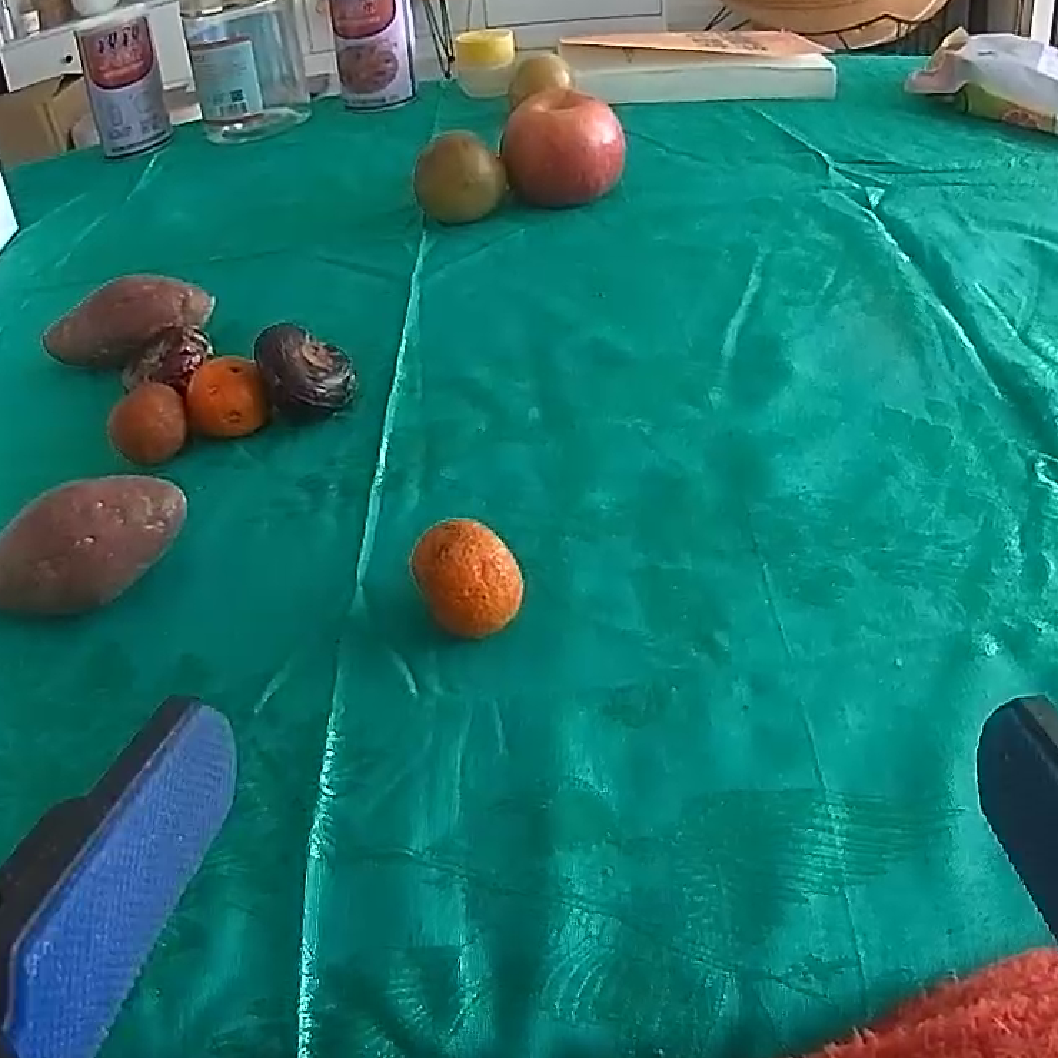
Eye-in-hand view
**Question:** Under the rule 'ignore the lone orange at (463, 578) unless it is the nearer of it and the red apple to the lens', is the lone orange at (463, 578) ignored?
**Answer:** No

**Question:** If the red apple were picked up and set down right beside the lone orange at (463, 578), would it have moved mostly away from the camera or toward the camera?
**Answer:** Toward the camera

